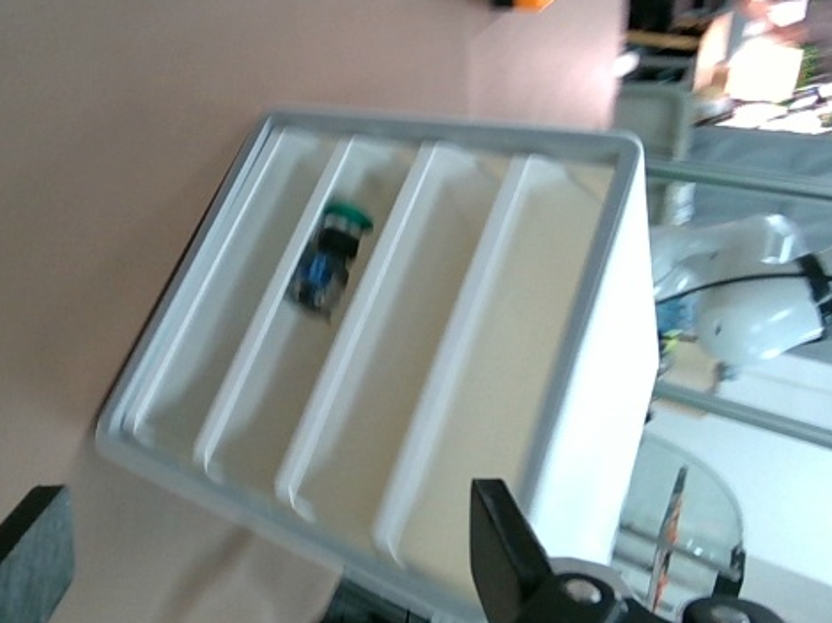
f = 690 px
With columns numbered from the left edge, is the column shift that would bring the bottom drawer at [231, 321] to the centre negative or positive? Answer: Positive
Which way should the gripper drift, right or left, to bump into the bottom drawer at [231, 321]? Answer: Left
